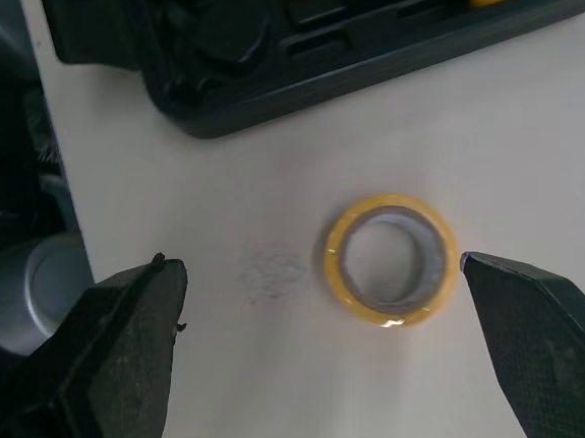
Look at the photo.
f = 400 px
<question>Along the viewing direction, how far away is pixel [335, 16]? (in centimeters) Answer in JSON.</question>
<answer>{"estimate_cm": 15.6}</answer>
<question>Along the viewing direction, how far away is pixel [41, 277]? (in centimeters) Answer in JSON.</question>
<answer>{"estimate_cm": 26.7}</answer>
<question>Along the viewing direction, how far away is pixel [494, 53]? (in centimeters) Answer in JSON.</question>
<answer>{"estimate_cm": 15.0}</answer>
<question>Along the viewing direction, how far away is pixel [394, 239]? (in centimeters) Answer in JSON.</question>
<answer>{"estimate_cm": 14.1}</answer>
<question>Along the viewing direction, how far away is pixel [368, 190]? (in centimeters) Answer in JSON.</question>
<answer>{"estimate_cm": 14.6}</answer>
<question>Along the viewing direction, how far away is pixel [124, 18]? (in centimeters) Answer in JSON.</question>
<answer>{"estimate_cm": 14.4}</answer>
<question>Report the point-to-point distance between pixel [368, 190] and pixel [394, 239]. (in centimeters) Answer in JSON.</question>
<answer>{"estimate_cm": 2.0}</answer>
